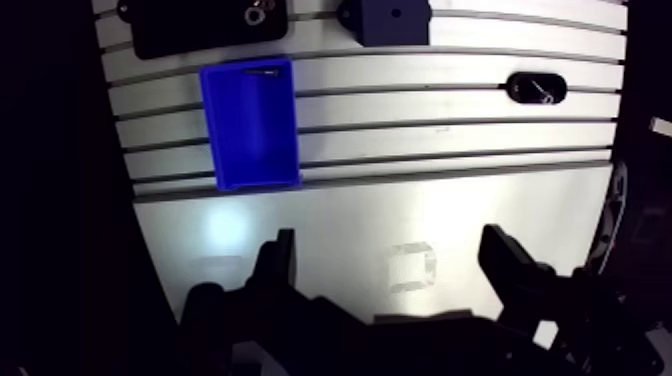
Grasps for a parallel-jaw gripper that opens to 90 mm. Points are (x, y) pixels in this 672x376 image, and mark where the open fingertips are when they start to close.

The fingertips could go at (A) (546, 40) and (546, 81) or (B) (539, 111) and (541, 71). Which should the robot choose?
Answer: B

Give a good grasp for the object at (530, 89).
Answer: [[540, 113], [543, 69]]

